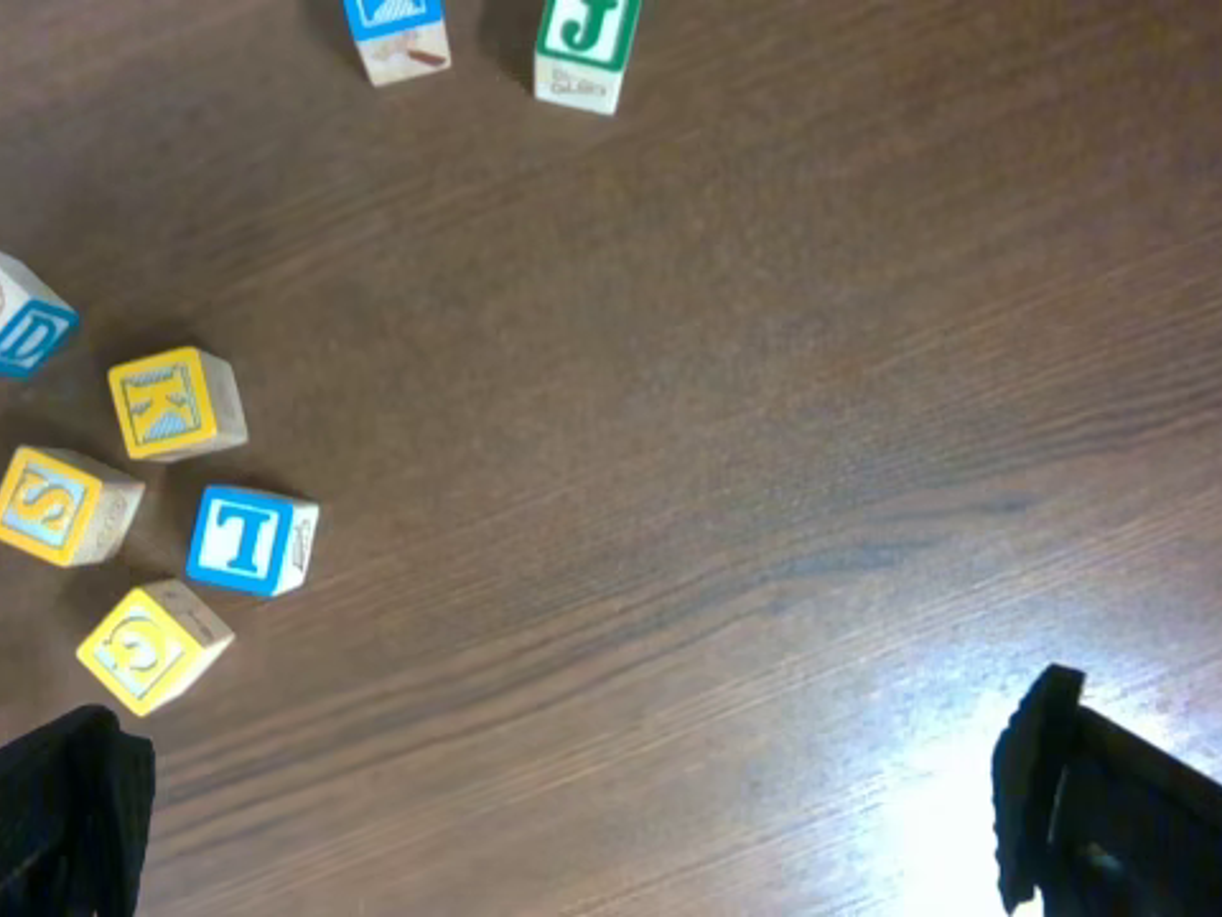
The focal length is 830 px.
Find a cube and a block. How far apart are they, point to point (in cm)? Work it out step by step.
Cube: at (64, 505), depth ~ 26.4 cm
Block: at (3, 319), depth ~ 26.6 cm
Difference across the image ~ 6.4 cm
Depth difference = 26.6 - 26.4 = 0.2 cm
Distance = sqrt(difference across the image**2 + depth difference**2) = sqrt(6.4**2 + 0.2**2) = 6.4 cm
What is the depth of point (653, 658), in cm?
29.1
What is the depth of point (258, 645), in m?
0.292
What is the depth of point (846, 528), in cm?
29.3
